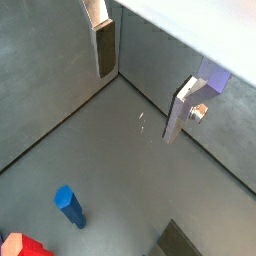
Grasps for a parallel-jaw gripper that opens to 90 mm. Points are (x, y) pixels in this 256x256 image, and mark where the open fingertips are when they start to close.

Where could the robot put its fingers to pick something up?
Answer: [[57, 223], [82, 191]]

